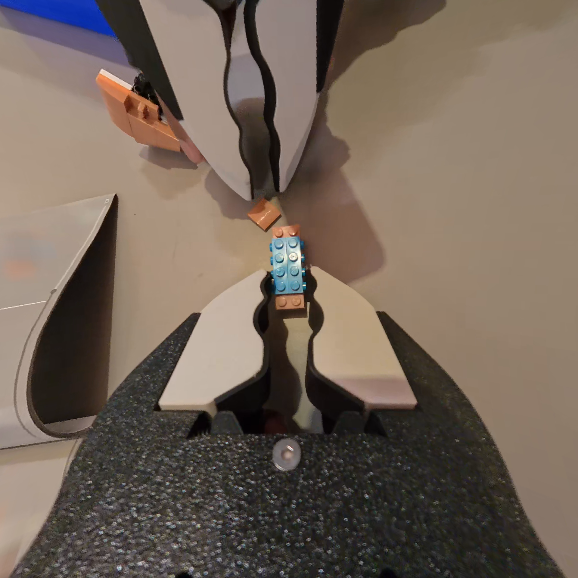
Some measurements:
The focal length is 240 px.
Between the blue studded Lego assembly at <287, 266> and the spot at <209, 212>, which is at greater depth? The spot at <209, 212>
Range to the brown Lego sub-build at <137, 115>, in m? 0.153 m
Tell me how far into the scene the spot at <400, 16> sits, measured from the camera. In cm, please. 19.3 cm
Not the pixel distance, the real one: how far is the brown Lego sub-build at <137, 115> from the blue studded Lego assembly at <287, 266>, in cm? 13.6 cm
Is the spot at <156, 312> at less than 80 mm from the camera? Nope
